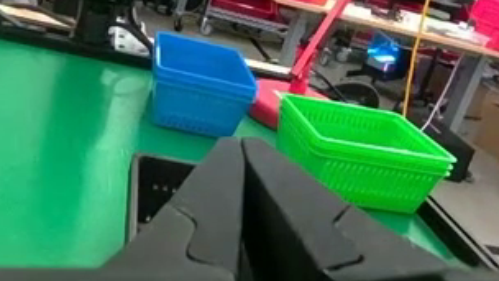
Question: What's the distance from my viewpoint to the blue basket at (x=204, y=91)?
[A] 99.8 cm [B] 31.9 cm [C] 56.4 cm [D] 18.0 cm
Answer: [C] 56.4 cm

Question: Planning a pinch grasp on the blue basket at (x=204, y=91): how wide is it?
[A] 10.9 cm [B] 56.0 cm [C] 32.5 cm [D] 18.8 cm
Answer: [A] 10.9 cm

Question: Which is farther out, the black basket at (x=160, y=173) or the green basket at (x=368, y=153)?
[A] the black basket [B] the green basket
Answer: [B] the green basket

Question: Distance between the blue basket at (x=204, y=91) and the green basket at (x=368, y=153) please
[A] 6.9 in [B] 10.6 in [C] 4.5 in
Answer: [A] 6.9 in

